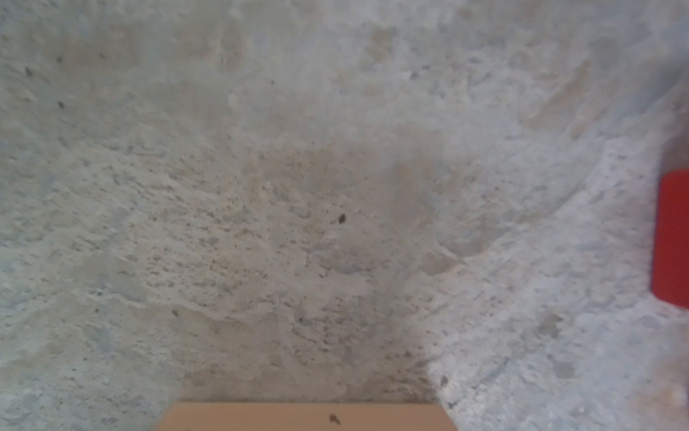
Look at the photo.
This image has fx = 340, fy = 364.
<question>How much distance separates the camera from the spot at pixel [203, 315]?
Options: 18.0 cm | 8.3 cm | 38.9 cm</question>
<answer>8.3 cm</answer>
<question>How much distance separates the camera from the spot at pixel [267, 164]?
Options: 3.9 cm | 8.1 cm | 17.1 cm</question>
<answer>8.1 cm</answer>
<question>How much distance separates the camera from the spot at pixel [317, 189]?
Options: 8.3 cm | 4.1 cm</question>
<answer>8.3 cm</answer>
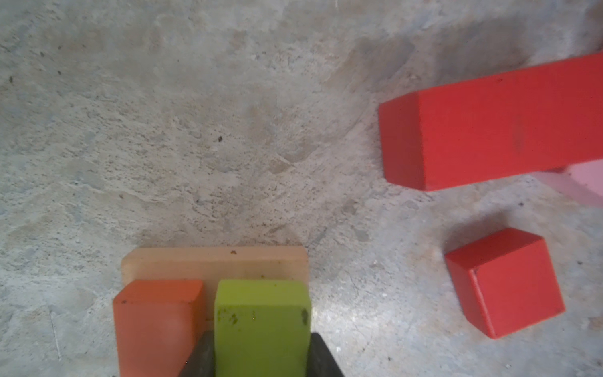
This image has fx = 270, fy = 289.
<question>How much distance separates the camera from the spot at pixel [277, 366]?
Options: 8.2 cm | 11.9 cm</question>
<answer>8.2 cm</answer>
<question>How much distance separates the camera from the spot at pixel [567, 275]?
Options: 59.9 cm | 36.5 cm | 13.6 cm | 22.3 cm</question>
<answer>13.6 cm</answer>
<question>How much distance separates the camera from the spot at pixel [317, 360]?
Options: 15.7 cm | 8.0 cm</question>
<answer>8.0 cm</answer>
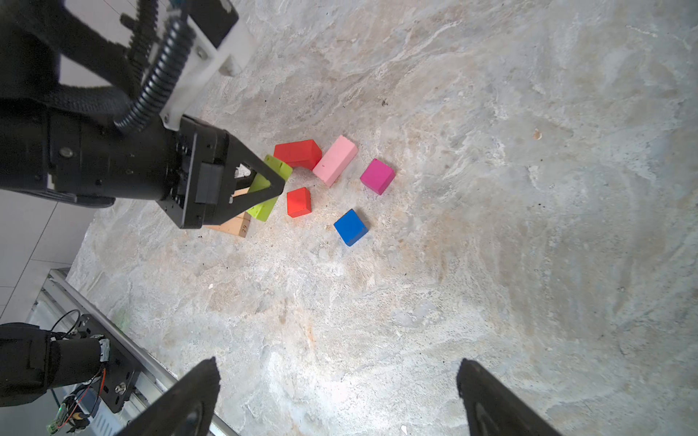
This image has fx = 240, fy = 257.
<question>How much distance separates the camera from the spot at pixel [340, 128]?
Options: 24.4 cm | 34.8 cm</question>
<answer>34.8 cm</answer>
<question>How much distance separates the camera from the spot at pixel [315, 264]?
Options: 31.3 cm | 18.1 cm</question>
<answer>31.3 cm</answer>
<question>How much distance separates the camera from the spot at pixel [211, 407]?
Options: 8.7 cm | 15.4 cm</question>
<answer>8.7 cm</answer>
